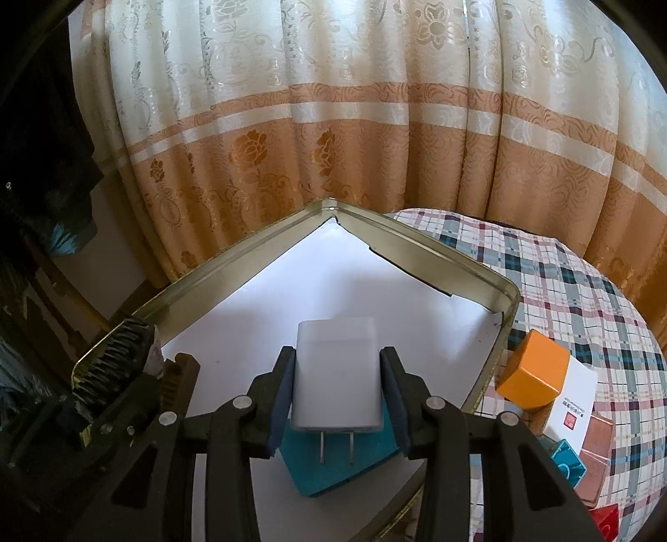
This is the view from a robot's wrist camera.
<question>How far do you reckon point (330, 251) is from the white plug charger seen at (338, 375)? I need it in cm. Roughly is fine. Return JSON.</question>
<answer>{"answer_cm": 15}</answer>
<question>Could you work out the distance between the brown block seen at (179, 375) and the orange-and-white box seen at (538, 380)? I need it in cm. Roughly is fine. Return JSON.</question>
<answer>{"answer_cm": 23}</answer>
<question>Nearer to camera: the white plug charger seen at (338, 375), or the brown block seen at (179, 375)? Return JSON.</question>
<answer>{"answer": "white plug charger"}</answer>
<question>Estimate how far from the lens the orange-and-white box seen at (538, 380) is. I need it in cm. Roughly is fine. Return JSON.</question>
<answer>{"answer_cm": 11}</answer>
